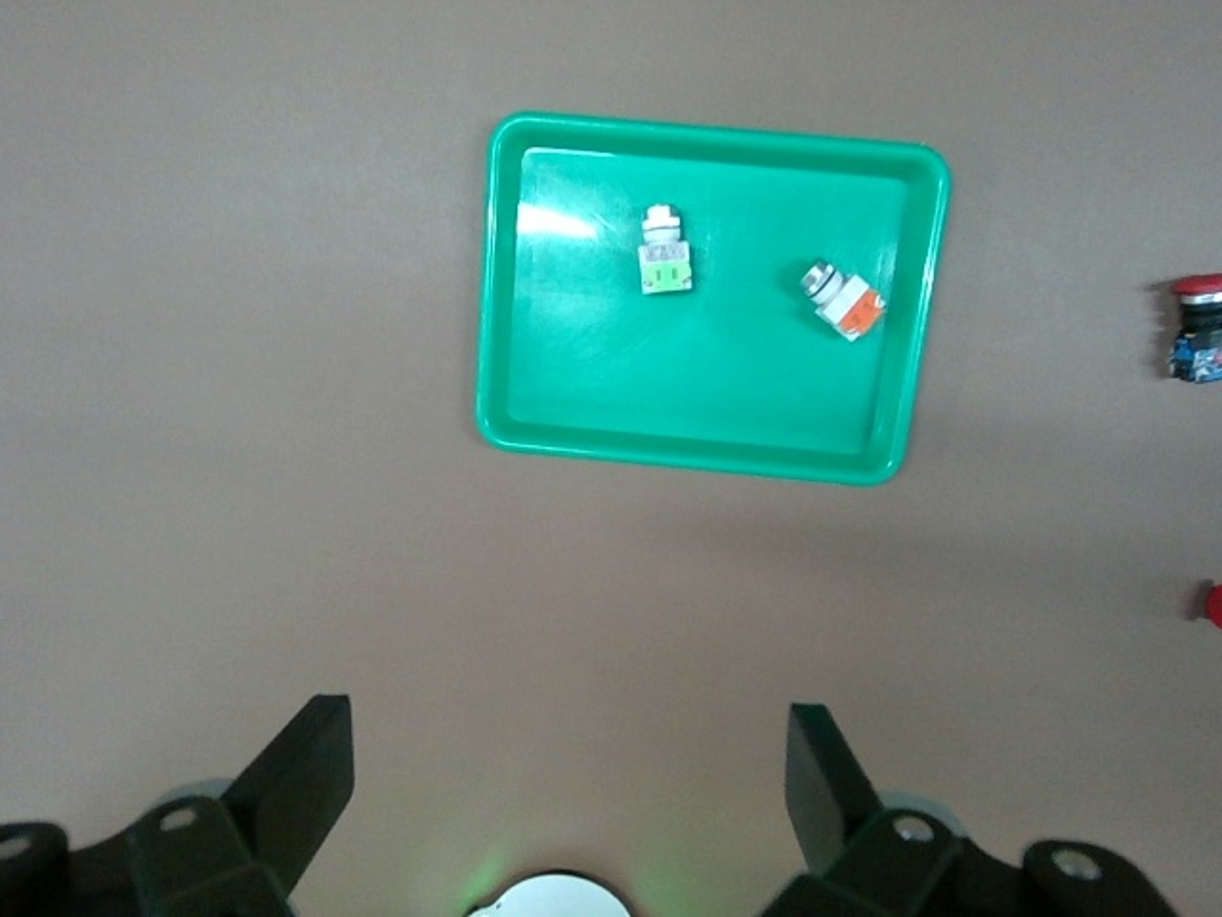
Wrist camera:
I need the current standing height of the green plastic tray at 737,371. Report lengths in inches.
about 0.9 inches
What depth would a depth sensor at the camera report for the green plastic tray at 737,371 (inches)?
about 23.3 inches
